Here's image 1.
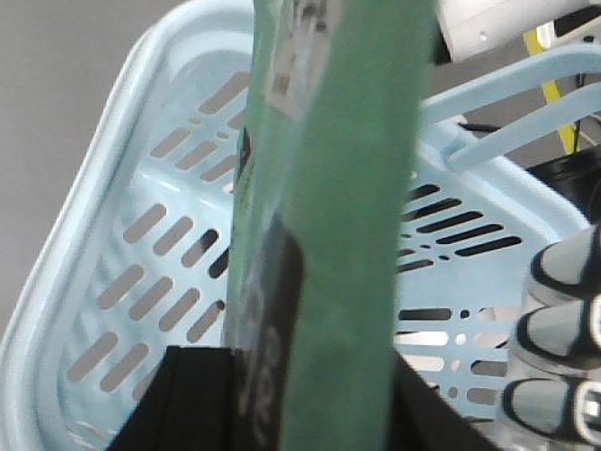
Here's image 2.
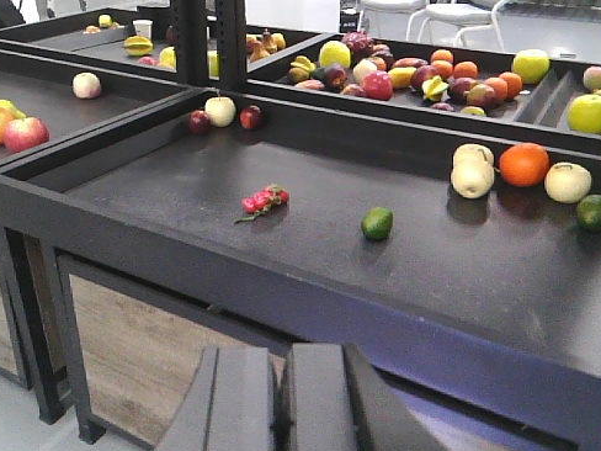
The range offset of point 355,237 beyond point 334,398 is 97.6 cm.
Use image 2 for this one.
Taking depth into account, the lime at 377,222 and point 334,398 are 95.1 cm apart.
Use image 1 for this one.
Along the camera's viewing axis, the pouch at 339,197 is 6.7 cm out.
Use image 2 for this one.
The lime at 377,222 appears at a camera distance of 104.8 cm.
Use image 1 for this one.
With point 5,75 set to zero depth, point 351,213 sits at -90.9 cm.
